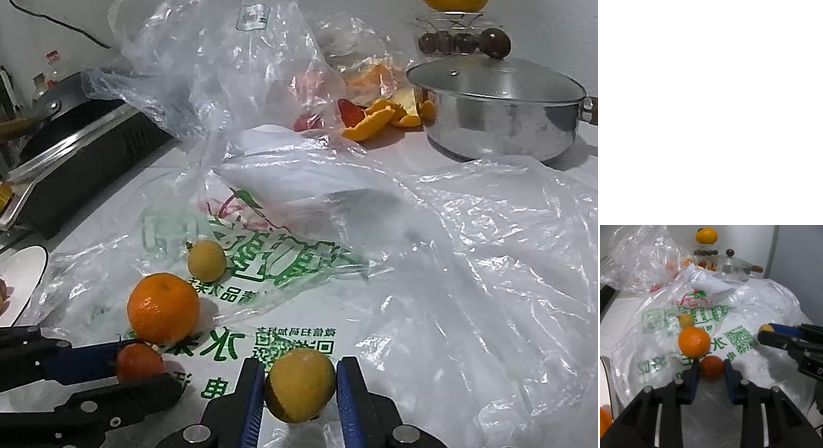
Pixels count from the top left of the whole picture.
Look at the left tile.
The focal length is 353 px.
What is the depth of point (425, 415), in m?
0.121
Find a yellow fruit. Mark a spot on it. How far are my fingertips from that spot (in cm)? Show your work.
Where the fingertips would meet: pixel (301, 372), depth ≈ 12.9 cm
Yellow fruit: pixel (300, 384), depth ≈ 11.0 cm
Forward = object depth - fingertip depth = 11.0 - 12.9 = -1.9 cm
Right of the fingertips ≈ -0.1 cm
Down from the fingertips ≈ -0.1 cm
Straight-line distance = sqrt(forward^2 + right^2 + down^2) = sqrt((-1.9)^2 + (-0.1)^2 + (-0.1)^2) = 1.9 cm
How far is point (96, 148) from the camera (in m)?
0.364
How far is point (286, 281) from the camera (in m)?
0.202
